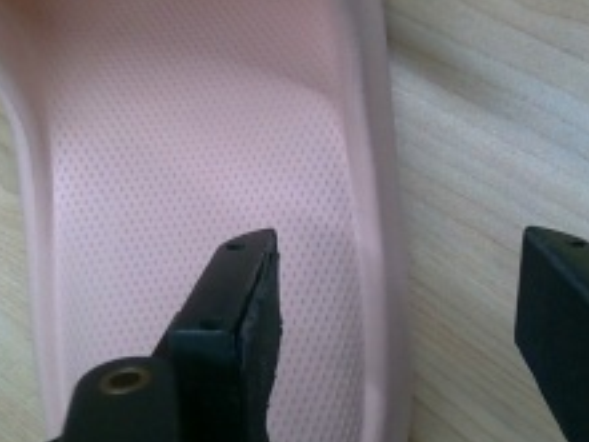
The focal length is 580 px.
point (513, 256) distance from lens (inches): 6.0
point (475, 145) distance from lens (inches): 6.2
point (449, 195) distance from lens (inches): 6.2
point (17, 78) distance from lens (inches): 5.3
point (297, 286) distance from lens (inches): 5.1
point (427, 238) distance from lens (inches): 6.1
